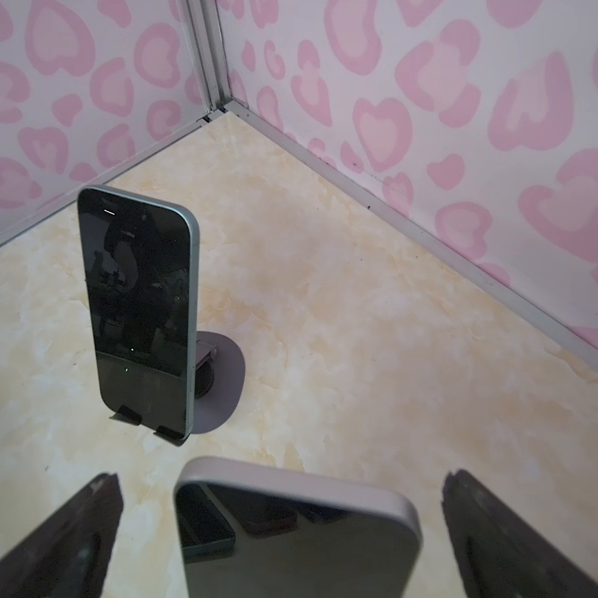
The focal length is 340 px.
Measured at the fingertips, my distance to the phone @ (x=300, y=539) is 1.5 centimetres.
